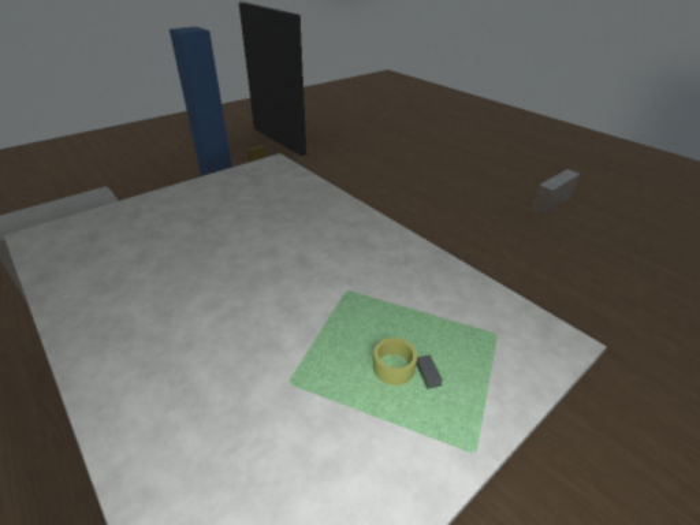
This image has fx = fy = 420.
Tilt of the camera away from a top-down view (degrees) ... 52 degrees
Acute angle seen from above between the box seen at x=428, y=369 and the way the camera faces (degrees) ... 14 degrees
